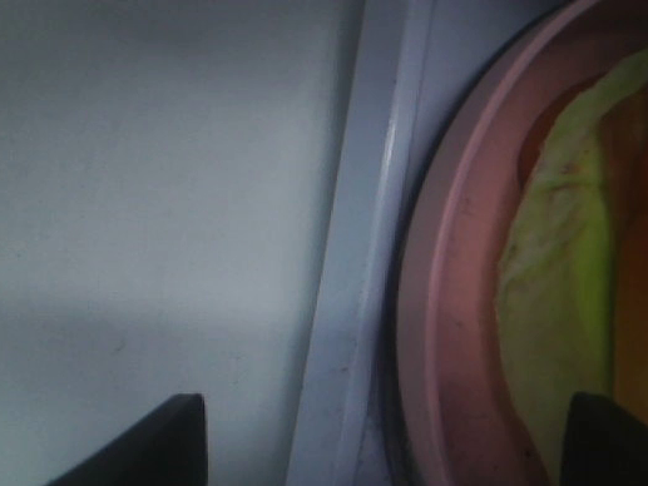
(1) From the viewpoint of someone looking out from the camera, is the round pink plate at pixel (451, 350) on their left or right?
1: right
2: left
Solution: 1
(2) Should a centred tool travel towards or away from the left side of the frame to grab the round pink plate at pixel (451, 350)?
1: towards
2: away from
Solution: 2
